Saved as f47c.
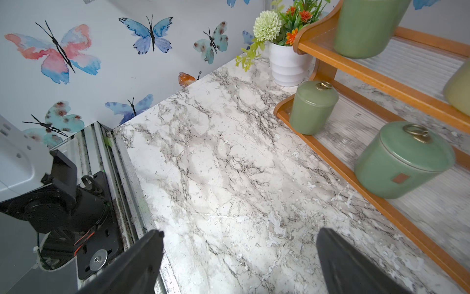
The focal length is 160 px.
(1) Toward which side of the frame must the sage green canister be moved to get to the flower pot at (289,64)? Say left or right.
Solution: Left
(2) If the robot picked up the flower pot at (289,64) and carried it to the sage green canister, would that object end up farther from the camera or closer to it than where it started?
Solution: Closer
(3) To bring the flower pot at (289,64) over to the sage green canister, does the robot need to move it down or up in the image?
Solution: Down
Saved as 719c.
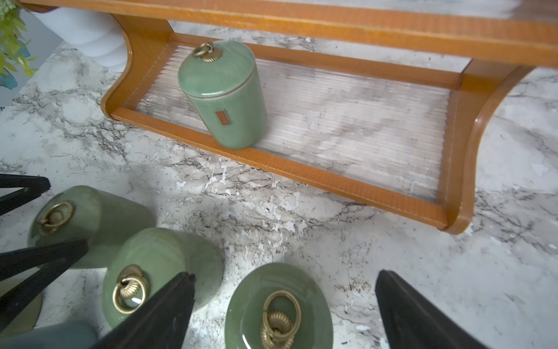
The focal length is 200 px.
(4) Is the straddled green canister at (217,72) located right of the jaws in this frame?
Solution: Nope
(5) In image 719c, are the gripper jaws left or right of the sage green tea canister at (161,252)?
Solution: Right
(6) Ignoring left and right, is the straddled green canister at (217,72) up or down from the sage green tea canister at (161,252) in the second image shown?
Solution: Up
